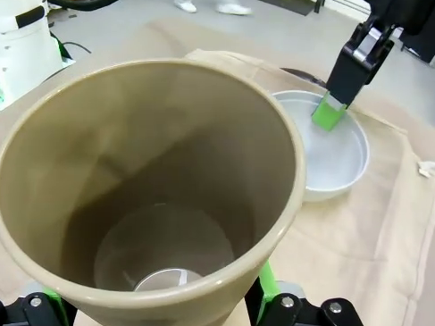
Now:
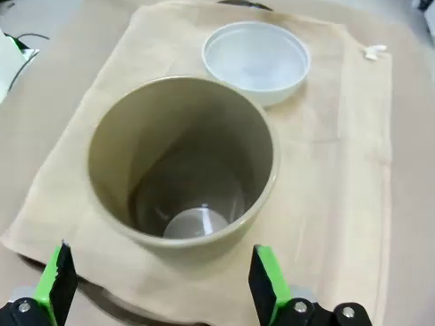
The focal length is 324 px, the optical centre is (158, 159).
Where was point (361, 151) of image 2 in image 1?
[392, 278]
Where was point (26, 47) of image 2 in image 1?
[68, 56]
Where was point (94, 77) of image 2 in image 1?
hidden
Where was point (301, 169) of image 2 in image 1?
[323, 284]
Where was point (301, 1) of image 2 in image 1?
[365, 94]
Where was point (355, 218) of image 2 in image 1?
out of view
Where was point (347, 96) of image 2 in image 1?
[394, 211]
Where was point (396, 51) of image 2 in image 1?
out of view
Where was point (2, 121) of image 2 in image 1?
[9, 119]
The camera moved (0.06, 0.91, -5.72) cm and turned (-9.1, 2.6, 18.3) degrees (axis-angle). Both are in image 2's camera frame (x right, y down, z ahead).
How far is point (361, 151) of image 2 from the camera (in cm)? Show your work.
Match in image 1: (392, 278)
Lens distortion: too large to triangulate
Estimated depth: about 29.8 cm
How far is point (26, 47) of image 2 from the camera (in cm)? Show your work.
Match in image 1: (68, 56)
Lens distortion: too large to triangulate
Estimated depth: about 72.0 cm
